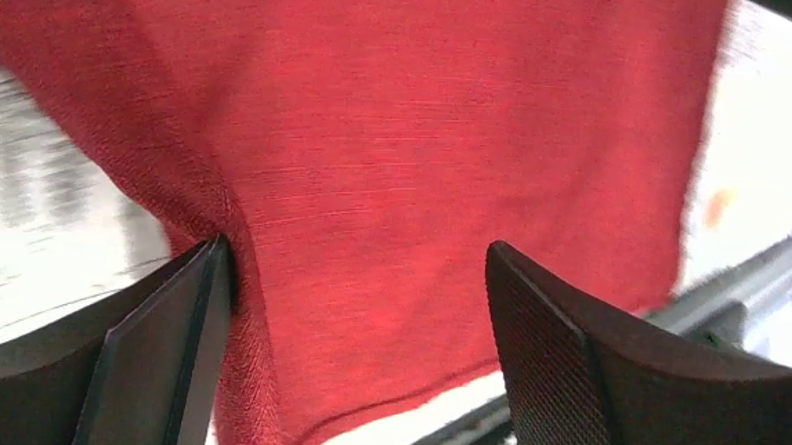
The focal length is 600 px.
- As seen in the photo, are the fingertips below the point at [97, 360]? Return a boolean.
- False
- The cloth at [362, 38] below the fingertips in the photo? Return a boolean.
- False
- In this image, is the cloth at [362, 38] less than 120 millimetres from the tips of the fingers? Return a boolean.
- True
